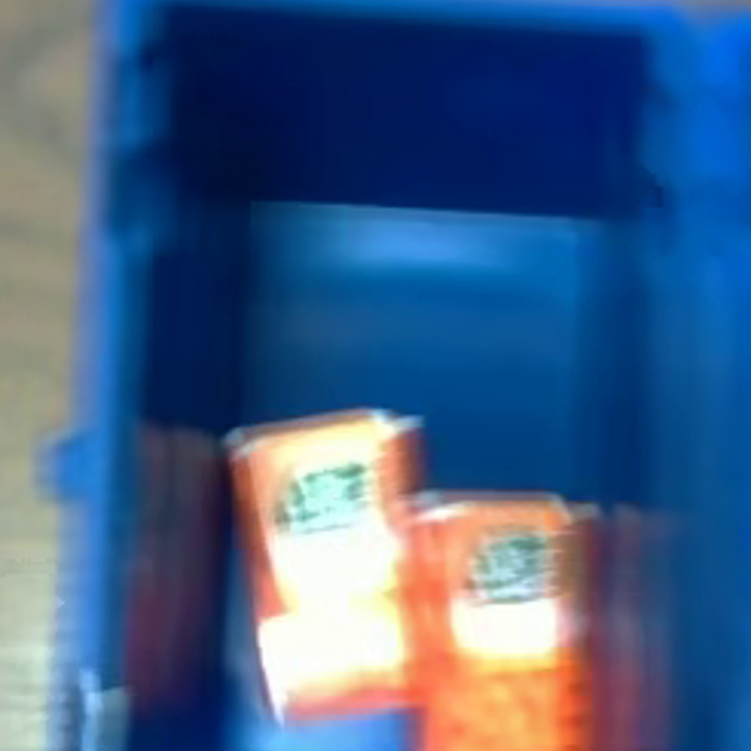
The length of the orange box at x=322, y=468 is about six centimetres.
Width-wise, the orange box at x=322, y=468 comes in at three centimetres.
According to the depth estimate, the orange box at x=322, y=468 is twenty-one centimetres from the camera.
